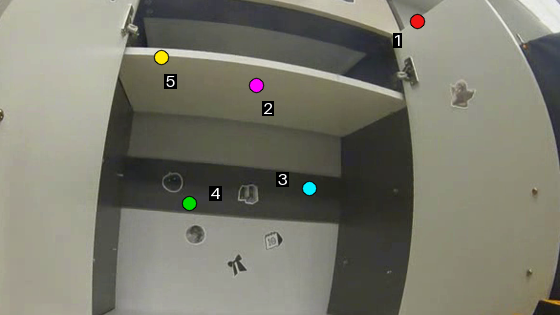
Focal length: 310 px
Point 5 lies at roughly 40.4cm from the camera.
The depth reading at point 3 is 69.8cm.
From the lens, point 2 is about 50.5cm away.
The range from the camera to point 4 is 61.2cm.
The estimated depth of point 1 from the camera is 45.8cm.
